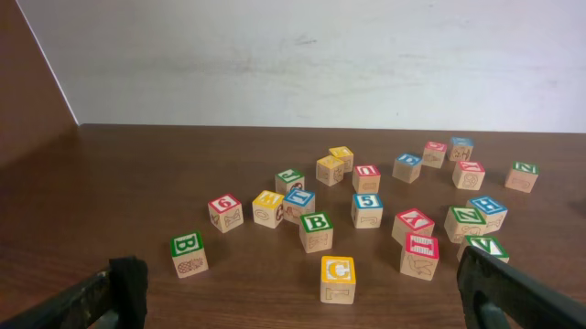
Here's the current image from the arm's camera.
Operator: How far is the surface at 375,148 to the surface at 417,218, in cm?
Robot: 23.2 centimetres.
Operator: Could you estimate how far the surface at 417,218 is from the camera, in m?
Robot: 0.328 metres.
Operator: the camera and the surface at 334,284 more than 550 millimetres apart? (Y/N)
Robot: N.
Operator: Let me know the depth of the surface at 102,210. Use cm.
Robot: 40.2 centimetres.
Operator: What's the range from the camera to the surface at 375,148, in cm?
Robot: 54.2 centimetres.
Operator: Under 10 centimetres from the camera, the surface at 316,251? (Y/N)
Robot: N.
